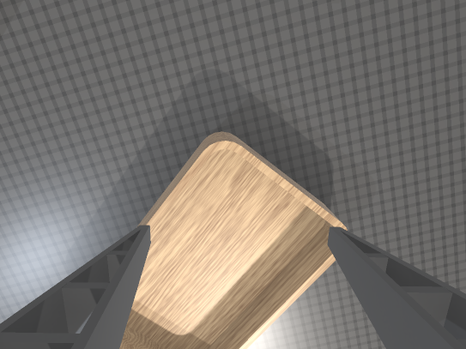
- Moving forward 5.6 inches along where it's aimed, does the hand stay short of the tray at pixel 221,261? Reply YES or NO.
= NO
- Work out how much the end effector should move sideways and vertically to point at the tray at pixel 221,261. I need it in inches. Positive means right and up.
= 0.0, -3.2
- How far away is the spot at pixel 305,198 from the hand's fingertips (inches)?
= 3.9
- how much do i slide the jaws over and up or down so they're lined up on the spot at pixel 447,135
I need it in inches. Positive means right and up.
= 6.0, 0.6
- How far forward until the jaws are level with the spot at pixel 447,135 (inches)?
= 4.7
